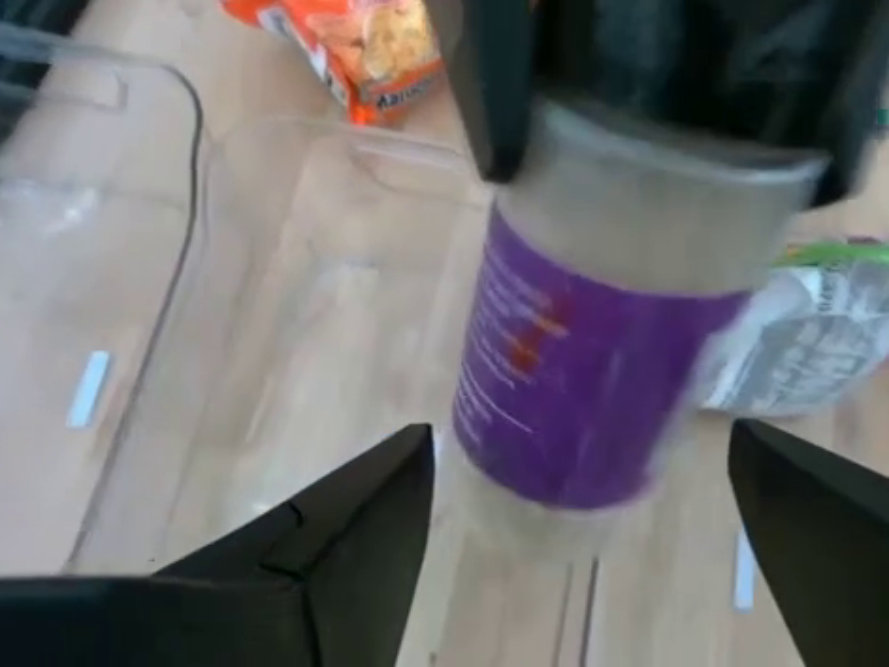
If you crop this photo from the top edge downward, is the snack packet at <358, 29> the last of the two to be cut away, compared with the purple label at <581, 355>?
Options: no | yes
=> no
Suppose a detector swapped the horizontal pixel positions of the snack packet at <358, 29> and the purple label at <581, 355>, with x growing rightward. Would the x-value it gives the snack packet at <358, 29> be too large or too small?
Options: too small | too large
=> too large
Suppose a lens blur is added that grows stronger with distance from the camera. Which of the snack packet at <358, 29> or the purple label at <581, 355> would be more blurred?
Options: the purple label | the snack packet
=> the snack packet
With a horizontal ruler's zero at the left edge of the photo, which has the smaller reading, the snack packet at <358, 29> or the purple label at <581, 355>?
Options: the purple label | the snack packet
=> the snack packet
